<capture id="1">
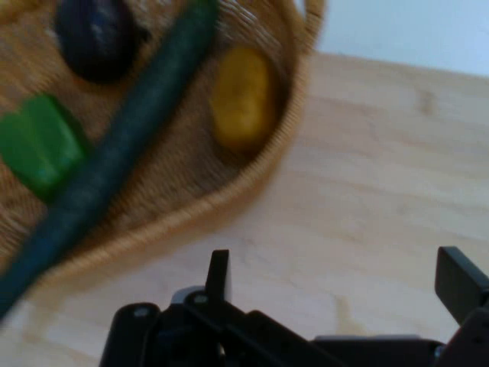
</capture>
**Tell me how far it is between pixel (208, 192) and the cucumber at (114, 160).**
It comes to 0.082 m.

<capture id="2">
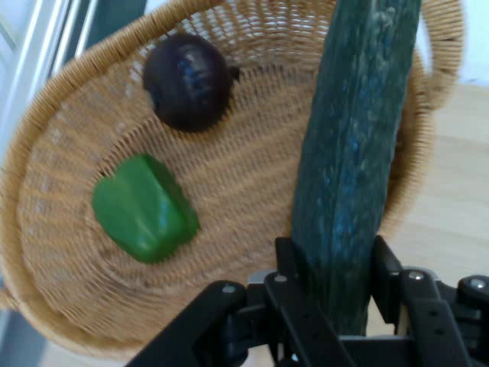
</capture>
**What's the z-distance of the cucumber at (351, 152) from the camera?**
0.157 m.

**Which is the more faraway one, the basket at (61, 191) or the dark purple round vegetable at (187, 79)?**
The basket sits farther back.

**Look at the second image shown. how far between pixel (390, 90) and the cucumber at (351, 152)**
They're about 0.025 m apart.

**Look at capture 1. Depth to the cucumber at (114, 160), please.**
I'd estimate 0.363 m.

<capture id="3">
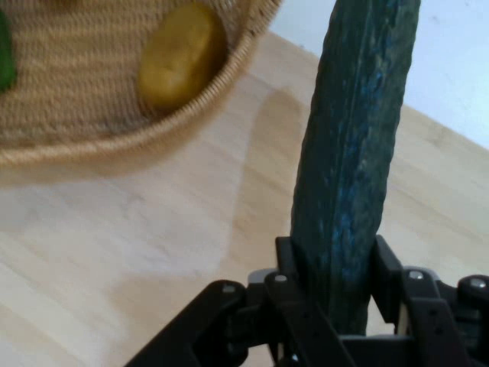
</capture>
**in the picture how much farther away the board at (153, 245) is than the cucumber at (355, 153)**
About 0.193 m.

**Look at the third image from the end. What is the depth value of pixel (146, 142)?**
Looks like 0.379 m.

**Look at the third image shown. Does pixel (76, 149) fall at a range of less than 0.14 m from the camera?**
No.

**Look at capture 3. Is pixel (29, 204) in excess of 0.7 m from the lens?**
No.

